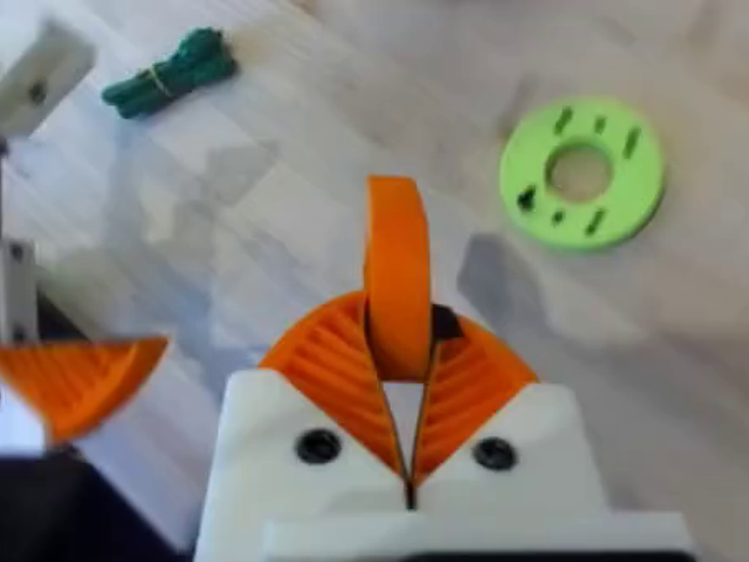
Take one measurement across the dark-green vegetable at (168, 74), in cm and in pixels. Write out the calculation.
Actual span ~ 9.6 cm
Endpoints: (108, 105), (228, 45)
Span in pixels = sqrt((228 - 108)**2 + (105 - 45)**2) = 134 px
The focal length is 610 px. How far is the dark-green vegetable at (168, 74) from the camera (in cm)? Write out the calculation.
Distance from the camera = focal length * actual span / span in pixels = 610 * 9.6 / 134 = 43.7 cm
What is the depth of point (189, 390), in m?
0.425
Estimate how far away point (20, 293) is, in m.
0.274
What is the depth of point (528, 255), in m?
0.359
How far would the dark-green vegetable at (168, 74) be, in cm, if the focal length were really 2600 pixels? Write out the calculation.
Distance from the camera = focal length * actual span / span in pixels = 2600 * 9.6 / 134 = 186.3 cm
